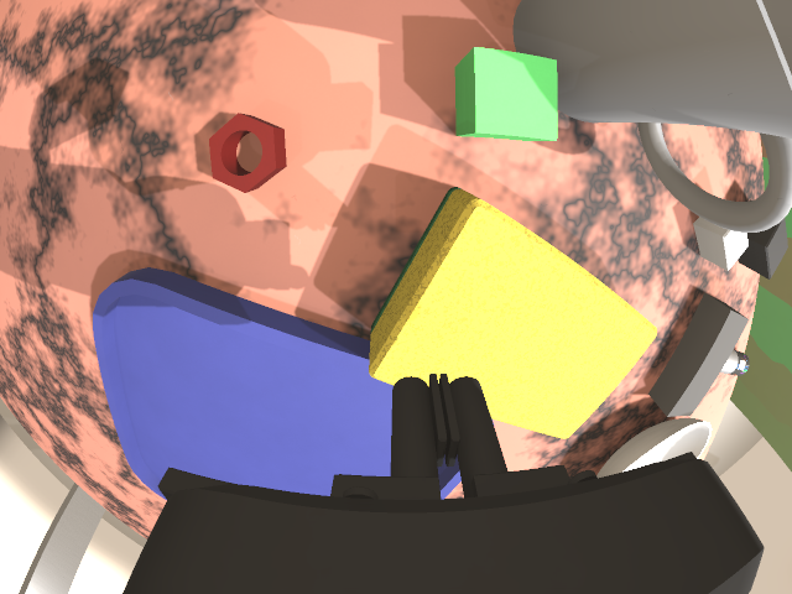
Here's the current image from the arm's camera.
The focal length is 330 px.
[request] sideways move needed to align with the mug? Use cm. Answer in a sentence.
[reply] With respect to the gripper tips, the lateral displacement of the mug is 5.2 centimeters right.
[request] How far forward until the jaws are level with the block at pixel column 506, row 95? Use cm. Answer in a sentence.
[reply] The fingertips would draw level with the block at pixel column 506, row 95 after a forward move of 2.4 centimeters.
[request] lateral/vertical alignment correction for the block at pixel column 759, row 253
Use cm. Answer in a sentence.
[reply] To point right at the block at pixel column 759, row 253, I need to shift 20.9 centimeters right and 4.2 centimeters up.
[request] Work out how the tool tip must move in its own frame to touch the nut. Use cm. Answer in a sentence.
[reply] The arm brings its fingertips to the nut by translating the gripper 7.5 centimeters left, 7.0 centimeters up and 4.1 centimeters forward.
